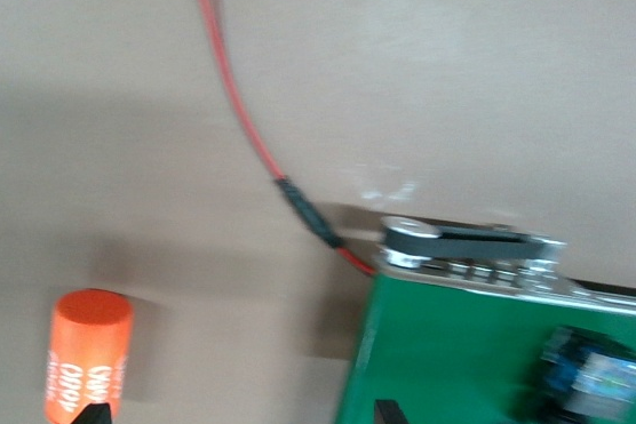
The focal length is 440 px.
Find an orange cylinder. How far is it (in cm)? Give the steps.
Location: (90, 319)
Endpoints: (48, 355), (126, 363)
Size in pixels = √((126 − 48)² + (363 − 355)²) = 78 px
True size ≈ 4.7 cm
Depth = focal length × true size ÷ size in pixels = 440 × 4.7 ÷ 78 = 26.5 cm
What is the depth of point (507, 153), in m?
0.286
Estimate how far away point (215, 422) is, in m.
0.346
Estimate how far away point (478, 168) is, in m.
0.288
